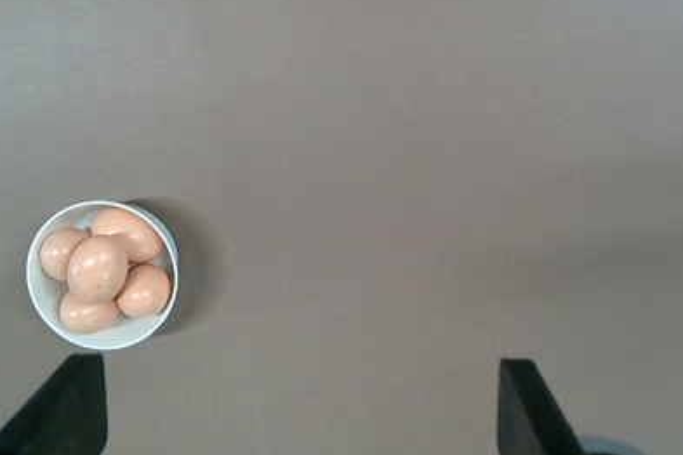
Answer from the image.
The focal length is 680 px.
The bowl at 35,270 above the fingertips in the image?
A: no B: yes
B
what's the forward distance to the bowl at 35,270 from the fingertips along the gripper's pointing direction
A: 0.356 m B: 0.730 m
A
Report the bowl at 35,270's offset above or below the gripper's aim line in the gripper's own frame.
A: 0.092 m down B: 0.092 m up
A
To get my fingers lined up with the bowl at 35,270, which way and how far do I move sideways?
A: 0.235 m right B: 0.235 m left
B
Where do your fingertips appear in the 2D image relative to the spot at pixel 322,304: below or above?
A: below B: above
A
